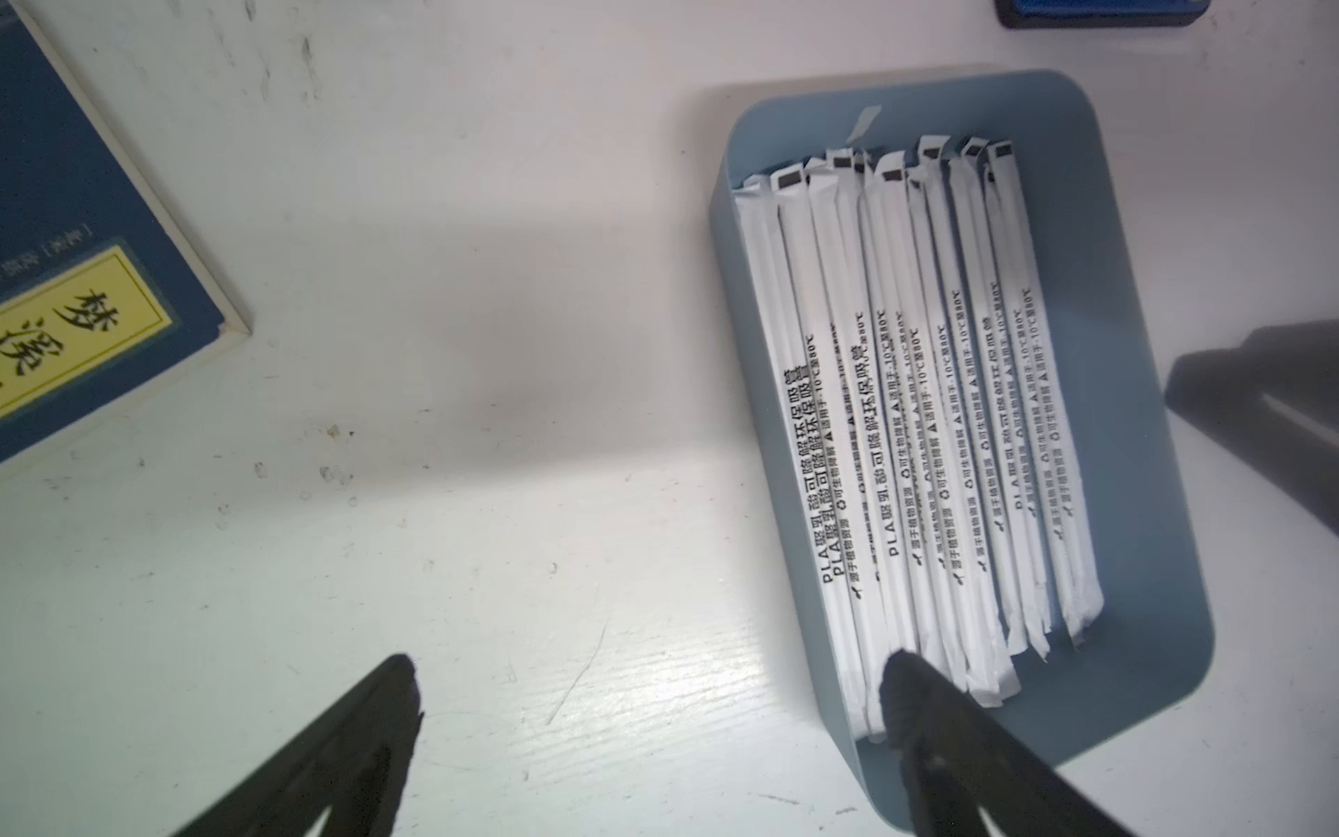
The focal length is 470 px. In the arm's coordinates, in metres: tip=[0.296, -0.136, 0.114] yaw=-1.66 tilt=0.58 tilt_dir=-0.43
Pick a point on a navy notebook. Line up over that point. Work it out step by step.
Navy notebook: at (114, 306)
Going straight down, the gripper lands at: (609, 561)
Gap right in the image ≈ -0.170 m
Gap up in the image ≈ 0.089 m
Image right, in the arm's axes = (cos(yaw), sin(yaw)) = (cos(-1.66), sin(-1.66)) = (-0.089, -0.996)
Image up, in the arm's axes = (-sin(yaw), cos(yaw)) = (0.996, -0.089)
Move = gap right * image right + gap up * image up = -0.170 * (-0.089, -0.996) + 0.089 * (0.996, -0.089) = (0.104, 0.161) m
Goal = tip + move = (0.296, -0.136) + (0.104, 0.161) = (0.400, 0.025) m
Distance to move = sqrt(0.104^2 + 0.161^2) = 0.192 m
Already lined up (within 0.02 m)? 0.192 >= 0.02, so no
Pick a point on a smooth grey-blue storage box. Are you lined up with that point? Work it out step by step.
Smooth grey-blue storage box: at (1099, 687)
Going straight down, the gripper lands at: (609, 561)
Gap right in the image ≈ 0.223 m
Gap up in the image ≈ -0.059 m
Image right, in the arm's axes = (cos(yaw), sin(yaw)) = (cos(-1.66), sin(-1.66)) = (-0.089, -0.996)
Image up, in the arm's axes = (-sin(yaw), cos(yaw)) = (0.996, -0.089)
Move = gap right * image right + gap up * image up = 0.223 * (-0.089, -0.996) + (-0.059) * (0.996, -0.089) = (-0.079, -0.217) m
Goal = tip + move = (0.296, -0.136) + (-0.079, -0.217) = (0.217, -0.353) m
Distance to move = sqrt((-0.079)^2 + (-0.217)^2) = 0.231 m
Lined up (within 0.02 m)? 0.231 >= 0.02, so no
